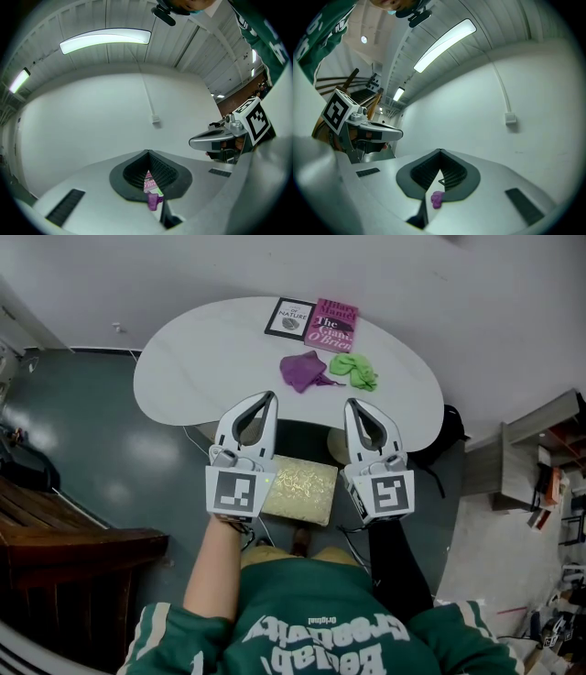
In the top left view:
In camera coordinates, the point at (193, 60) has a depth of 1292 mm.
